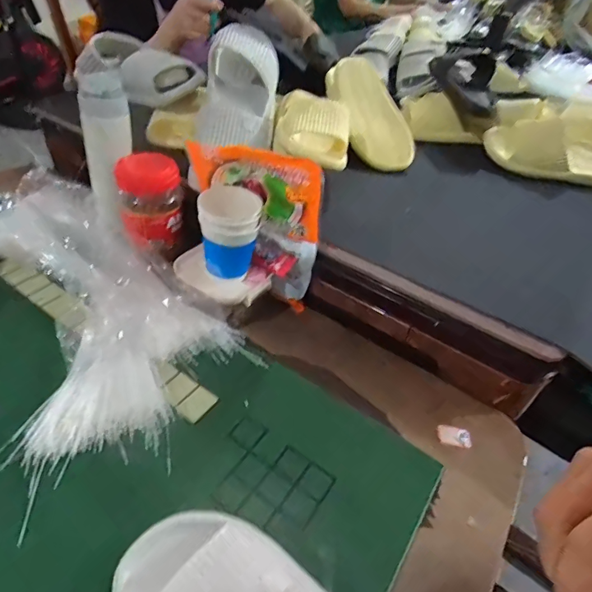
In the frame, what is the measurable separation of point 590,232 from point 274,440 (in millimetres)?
804

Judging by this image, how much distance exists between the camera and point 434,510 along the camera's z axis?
40.2 centimetres

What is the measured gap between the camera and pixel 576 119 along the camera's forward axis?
0.803 meters

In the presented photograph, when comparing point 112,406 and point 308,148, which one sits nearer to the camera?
point 112,406

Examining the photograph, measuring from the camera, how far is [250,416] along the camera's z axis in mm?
453

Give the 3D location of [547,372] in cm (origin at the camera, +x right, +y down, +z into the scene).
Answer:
(27.5, 8.4, 45.7)

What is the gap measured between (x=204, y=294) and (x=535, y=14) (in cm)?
174.1

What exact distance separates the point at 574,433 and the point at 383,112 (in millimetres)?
744

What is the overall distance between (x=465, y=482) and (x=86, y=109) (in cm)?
66.3

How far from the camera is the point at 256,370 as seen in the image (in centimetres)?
50.0

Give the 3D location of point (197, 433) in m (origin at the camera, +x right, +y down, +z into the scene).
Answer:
(-0.103, 0.142, 0.433)

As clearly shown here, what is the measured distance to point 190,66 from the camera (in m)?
0.722

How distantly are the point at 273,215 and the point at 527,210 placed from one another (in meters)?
0.644

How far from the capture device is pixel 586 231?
85.8 cm

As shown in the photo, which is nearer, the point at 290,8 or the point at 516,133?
the point at 516,133

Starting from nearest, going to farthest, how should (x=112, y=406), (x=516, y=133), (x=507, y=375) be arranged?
(x=112, y=406) → (x=507, y=375) → (x=516, y=133)

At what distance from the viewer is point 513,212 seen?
3.027 feet

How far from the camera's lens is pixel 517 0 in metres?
1.509

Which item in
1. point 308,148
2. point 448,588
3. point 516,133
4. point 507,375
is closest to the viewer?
point 448,588

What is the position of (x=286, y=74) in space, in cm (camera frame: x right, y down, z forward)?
(-2.2, -49.9, 94.1)

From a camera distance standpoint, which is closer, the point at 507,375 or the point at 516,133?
the point at 507,375

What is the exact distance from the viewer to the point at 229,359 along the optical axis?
50.8 centimetres

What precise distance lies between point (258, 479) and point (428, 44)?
1.289 meters
